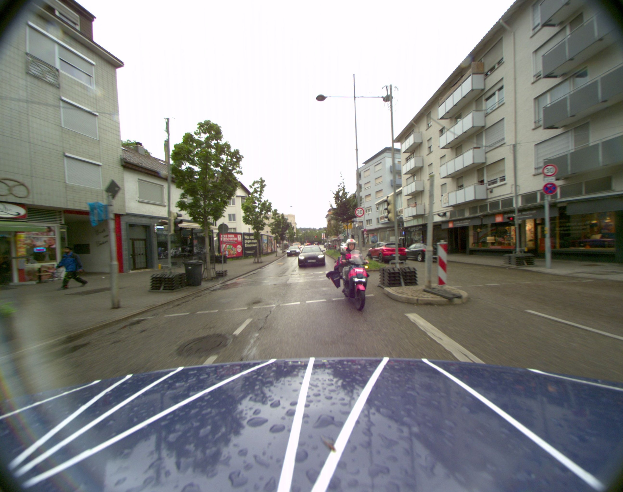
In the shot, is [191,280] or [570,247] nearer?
[191,280]

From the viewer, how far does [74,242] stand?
14.5 meters

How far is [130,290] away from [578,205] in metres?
19.9

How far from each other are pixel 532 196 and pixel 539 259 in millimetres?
4013

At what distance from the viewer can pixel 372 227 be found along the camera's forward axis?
48.1 m

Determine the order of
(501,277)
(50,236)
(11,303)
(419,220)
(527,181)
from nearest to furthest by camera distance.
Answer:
(11,303)
(501,277)
(50,236)
(527,181)
(419,220)

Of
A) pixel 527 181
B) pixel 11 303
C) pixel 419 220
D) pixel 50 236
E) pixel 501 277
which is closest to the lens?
pixel 11 303

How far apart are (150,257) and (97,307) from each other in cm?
998

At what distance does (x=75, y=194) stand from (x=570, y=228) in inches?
1209

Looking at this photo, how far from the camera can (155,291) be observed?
8045mm

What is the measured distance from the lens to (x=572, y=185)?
1167 centimetres

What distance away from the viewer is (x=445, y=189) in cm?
2198

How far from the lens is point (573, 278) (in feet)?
30.1

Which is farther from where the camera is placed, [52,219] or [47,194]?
[52,219]

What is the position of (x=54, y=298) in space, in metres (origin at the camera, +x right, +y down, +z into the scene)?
(-9.13, 1.75, 7.72)

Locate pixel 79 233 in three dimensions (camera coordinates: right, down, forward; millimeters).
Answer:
(-15242, -985, 14311)

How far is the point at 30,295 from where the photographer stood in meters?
8.18

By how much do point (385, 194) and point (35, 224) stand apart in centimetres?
4406

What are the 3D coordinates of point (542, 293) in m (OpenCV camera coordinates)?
(6.84, 1.33, 6.51)

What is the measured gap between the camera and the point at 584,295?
6201mm

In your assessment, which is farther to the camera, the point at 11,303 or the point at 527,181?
the point at 527,181

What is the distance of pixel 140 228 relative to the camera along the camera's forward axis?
14.9 meters

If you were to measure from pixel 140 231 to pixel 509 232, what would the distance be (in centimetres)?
2632
